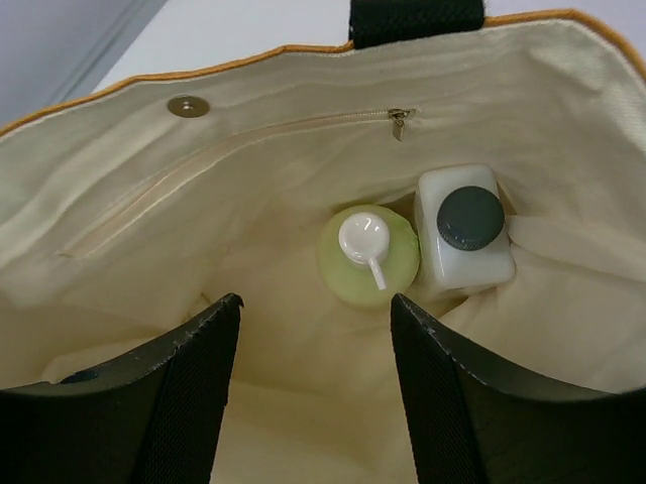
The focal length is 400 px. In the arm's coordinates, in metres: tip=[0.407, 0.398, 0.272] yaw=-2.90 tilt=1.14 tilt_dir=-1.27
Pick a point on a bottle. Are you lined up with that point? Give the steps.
Bottle: pixel (368, 247)
Where the gripper would land if lowered straight down: (346, 332)
Error right in the picture ≈ 0.023 m
Error up in the picture ≈ 0.042 m
Picture right, in the arm's axes = (cos(yaw), sin(yaw)) = (cos(-2.90), sin(-2.90)) = (-0.971, -0.239)
Picture up, in the arm's axes = (-sin(yaw), cos(yaw)) = (0.239, -0.971)
Move = error right × picture right + error up × picture up = 0.023 × (-0.971, -0.239) + 0.042 × (0.239, -0.971) = (-0.012, -0.046) m
New position = tip + move = (0.407, 0.398) + (-0.012, -0.046) = (0.395, 0.352) m
Length of the move = √((-0.012)² + (-0.046)²) = 0.048 m
Lined up (within 0.02 m)? 0.048 ≥ 0.02, so no
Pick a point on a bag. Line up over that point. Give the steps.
Bag: pixel (167, 194)
Where the gripper would land if lowered straight down: (346, 332)
Error right in the picture ≈ -0.074 m
Error up in the picture ≈ 0.052 m
Picture right, in the arm's axes = (cos(yaw), sin(yaw)) = (cos(-2.90), sin(-2.90)) = (-0.971, -0.239)
Picture up, in the arm's axes = (-sin(yaw), cos(yaw)) = (0.239, -0.971)
Move = error right × picture right + error up × picture up = -0.074 × (-0.971, -0.239) + 0.052 × (0.239, -0.971) = (0.084, -0.033) m
New position = tip + move = (0.407, 0.398) + (0.084, -0.033) = (0.491, 0.365) m
Length of the move = √(0.084² + (-0.033)²) = 0.090 m
Lined up to begin with (within 0.02 m)? 0.090 ≥ 0.02, so no
